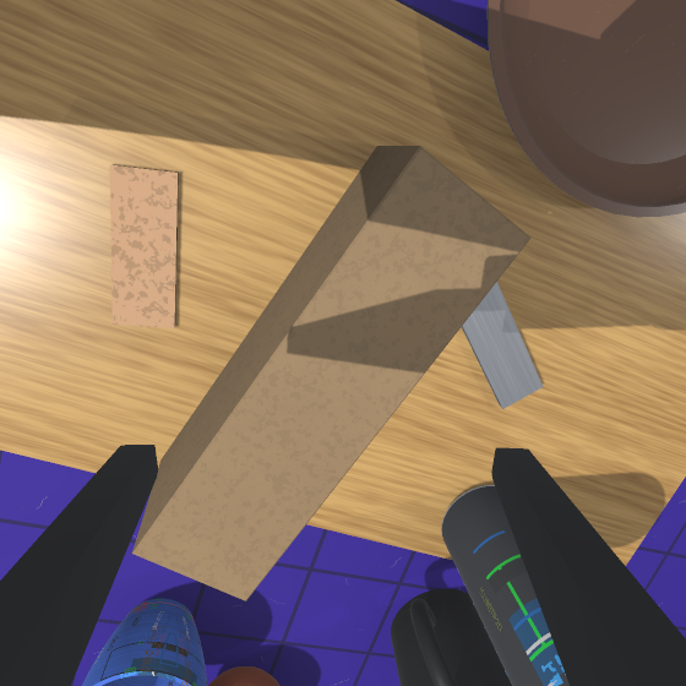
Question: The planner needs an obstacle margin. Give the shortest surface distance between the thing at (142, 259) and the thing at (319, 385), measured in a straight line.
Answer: 3.1 centimeters

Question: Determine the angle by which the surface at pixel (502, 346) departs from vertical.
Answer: 90 degrees

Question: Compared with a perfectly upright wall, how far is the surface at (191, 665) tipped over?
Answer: 7 degrees

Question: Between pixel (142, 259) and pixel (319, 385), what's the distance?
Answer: 10.6 centimeters

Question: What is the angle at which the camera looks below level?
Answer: 68 degrees

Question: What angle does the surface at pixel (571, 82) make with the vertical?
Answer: 90 degrees

